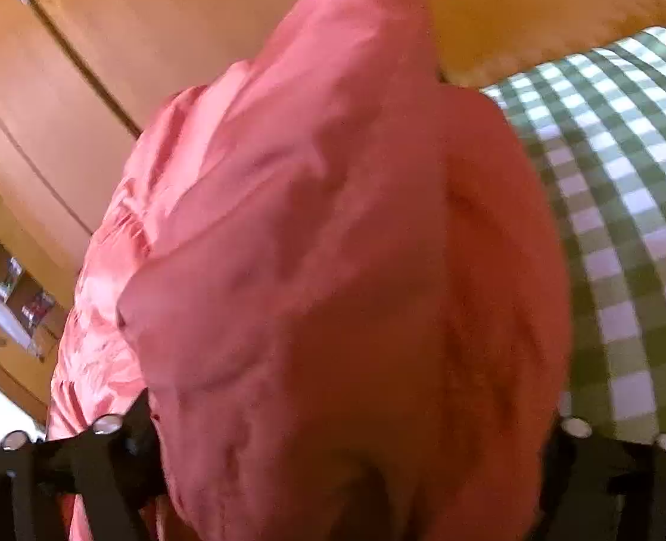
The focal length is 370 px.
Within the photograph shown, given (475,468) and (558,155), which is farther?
(558,155)

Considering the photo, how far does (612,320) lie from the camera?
0.325 feet

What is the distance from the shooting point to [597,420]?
8.2 cm

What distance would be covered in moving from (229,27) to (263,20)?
0.042m

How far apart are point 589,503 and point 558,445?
0.93 inches

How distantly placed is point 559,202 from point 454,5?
23.6 centimetres

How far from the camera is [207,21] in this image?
0.326 m

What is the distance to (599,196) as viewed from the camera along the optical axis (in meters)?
0.139

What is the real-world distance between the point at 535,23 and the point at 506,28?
32mm

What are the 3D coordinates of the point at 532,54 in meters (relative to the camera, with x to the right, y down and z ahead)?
(0.193, -0.209, 0.273)

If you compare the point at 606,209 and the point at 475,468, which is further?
the point at 606,209

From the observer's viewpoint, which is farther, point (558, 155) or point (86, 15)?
point (86, 15)

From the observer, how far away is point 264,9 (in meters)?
0.310

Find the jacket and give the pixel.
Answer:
(317, 227)

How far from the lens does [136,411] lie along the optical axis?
0.259ft

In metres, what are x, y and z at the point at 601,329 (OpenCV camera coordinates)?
(0.092, 0.021, 0.101)

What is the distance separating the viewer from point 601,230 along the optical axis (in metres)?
0.126

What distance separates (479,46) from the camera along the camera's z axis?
285 mm
